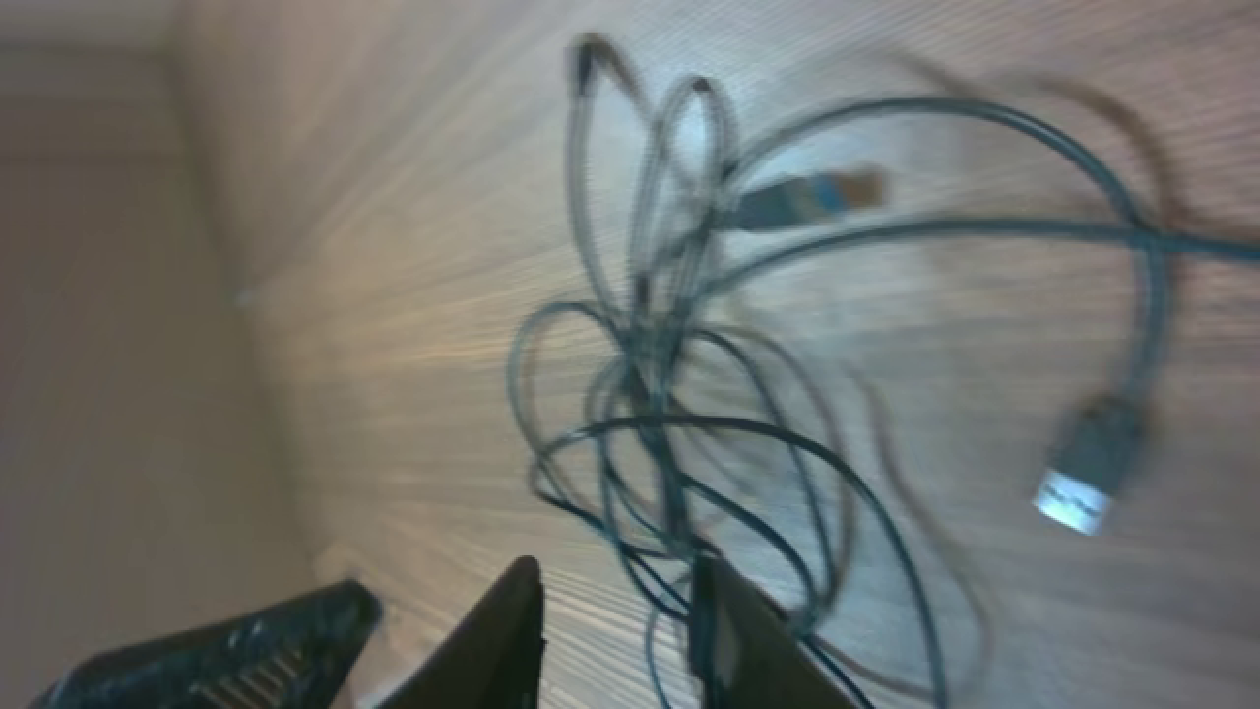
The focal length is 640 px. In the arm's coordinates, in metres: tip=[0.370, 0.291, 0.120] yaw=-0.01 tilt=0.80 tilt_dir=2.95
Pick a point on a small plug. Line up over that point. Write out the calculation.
Small plug: at (1099, 446)
Going straight down, the gripper lands at: (944, 385)
Error right in the image ≈ 0.038 m
Error up in the image ≈ -0.007 m
Image right, in the arm's axes = (cos(yaw), sin(yaw)) = (cos(-0.01), sin(-0.01)) = (1.000, -0.010)
Image up, in the arm's axes = (-sin(yaw), cos(yaw)) = (0.010, 1.000)
Move = error right × image right + error up × image up = 0.038 × (1.000, -0.010) + (-0.007) × (0.010, 1.000) = (0.038, -0.007) m
Target = tip + move = (0.370, 0.291) + (0.038, -0.007) = (0.408, 0.284) m
Length of the move = √(0.038² + (-0.007)²) = 0.039 m
Lined up before the move (within 0.02 m)? 0.039 ≥ 0.02, so no
